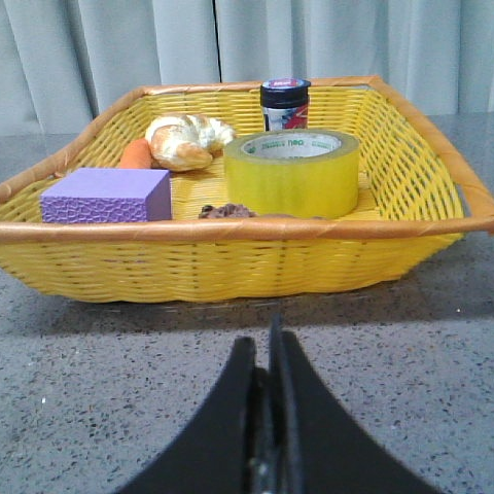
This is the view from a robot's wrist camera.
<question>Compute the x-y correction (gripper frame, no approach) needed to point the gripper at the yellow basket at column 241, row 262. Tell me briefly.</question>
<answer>Move the gripper 0.01 meters left and 0.04 meters down.</answer>
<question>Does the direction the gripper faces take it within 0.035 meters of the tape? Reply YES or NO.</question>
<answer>YES</answer>
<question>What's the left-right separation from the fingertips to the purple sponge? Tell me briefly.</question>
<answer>Close to 0.09 meters left.</answer>
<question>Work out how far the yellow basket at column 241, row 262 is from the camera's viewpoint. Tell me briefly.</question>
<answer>Looks like 0.26 meters.</answer>
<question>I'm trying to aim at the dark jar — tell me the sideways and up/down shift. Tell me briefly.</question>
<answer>0.02 meters right and 0.02 meters up, roughly.</answer>
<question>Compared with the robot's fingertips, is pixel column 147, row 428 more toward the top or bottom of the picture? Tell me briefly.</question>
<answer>Pixel column 147, row 428 is closer to the bottom edge than the robot's fingertips.</answer>
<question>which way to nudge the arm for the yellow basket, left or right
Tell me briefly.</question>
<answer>Left, I think.</answer>
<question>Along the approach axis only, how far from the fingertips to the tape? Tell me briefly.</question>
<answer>That'd be 0.26 meters.</answer>
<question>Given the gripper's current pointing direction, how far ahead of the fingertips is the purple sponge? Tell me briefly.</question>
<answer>The purple sponge is 0.17 meters ahead.</answer>
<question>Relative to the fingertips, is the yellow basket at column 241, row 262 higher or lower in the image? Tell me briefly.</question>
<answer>In the image, the yellow basket at column 241, row 262 appears higher than the fingertips.</answer>
